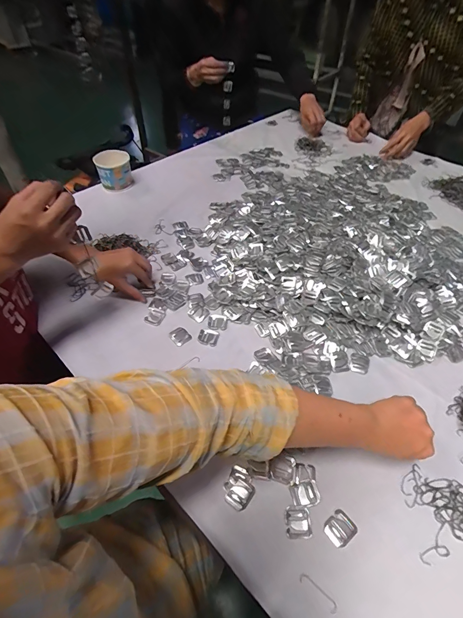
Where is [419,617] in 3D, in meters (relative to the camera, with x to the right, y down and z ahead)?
(0.203, 0.332, 0.362)

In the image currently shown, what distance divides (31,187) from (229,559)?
49.7 centimetres

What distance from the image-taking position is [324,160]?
3.467 feet

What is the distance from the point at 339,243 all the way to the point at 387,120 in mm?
910

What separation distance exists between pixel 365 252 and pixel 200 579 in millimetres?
608

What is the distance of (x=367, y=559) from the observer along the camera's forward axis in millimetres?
394

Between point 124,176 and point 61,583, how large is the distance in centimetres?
88.7

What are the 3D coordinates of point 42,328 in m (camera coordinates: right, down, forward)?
(-0.335, 0.035, 0.596)

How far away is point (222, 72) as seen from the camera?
1.094m

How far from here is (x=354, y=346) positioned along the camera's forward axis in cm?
59.0

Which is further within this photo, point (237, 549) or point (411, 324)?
point (411, 324)

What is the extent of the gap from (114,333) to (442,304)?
0.609m

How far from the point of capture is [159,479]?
29.2 centimetres

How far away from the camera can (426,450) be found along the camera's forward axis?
1.345 ft

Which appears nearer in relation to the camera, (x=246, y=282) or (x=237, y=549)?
(x=237, y=549)

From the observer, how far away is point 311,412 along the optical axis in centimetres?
38.3

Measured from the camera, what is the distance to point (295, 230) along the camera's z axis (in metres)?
0.720

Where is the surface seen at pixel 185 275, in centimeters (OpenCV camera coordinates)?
(-9.7, -7.1, 70.4)

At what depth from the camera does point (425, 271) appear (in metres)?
0.620

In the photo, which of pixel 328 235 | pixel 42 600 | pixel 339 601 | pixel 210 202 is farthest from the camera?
pixel 210 202

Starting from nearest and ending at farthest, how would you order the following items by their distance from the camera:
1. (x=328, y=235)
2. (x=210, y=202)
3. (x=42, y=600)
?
(x=42, y=600), (x=328, y=235), (x=210, y=202)

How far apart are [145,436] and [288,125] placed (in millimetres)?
1281

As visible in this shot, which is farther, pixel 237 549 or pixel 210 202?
pixel 210 202
